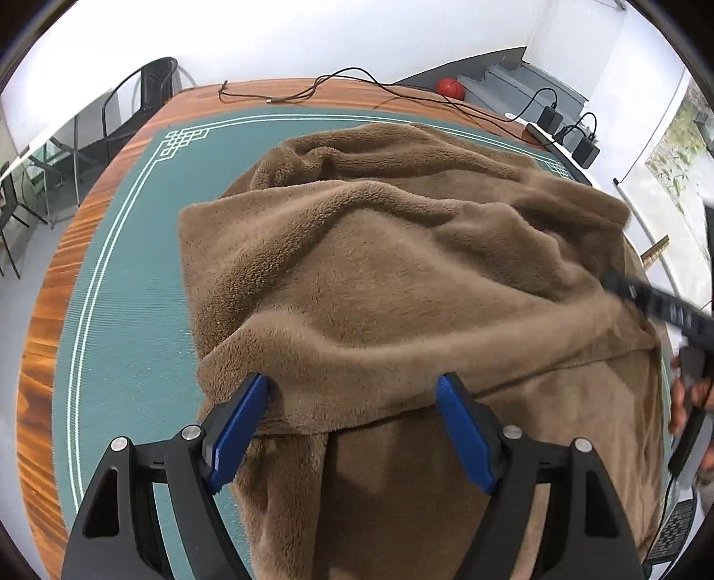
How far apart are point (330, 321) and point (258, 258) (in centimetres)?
4.7

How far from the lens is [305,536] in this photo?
94mm

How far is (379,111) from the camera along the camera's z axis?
0.347 metres

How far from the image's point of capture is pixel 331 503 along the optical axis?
0.359 ft

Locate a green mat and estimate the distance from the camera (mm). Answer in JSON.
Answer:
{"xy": [125, 312], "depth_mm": 155}

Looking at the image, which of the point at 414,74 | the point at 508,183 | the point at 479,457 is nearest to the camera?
the point at 479,457

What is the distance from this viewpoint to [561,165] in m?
0.397

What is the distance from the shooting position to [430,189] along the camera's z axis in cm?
22.7

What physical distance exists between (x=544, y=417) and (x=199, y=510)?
0.185 meters

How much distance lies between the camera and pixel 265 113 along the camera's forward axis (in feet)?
1.015

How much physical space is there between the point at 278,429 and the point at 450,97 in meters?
1.999

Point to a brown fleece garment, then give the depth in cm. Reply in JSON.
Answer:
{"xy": [379, 290], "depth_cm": 13.5}

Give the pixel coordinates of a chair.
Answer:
(147,98)

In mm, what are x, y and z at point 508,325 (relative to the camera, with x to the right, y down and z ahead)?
(91, 12, 140)

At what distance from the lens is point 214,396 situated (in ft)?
0.376

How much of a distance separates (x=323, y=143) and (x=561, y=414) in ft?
0.900

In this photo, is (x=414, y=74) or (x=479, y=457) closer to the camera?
(x=479, y=457)

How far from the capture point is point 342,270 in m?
0.135

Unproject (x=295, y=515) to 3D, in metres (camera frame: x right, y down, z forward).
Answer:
(-0.026, 0.098, 0.098)

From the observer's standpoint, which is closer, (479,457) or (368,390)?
(479,457)

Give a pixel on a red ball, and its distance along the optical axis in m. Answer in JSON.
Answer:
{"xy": [450, 89], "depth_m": 1.296}

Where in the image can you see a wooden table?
(48,290)
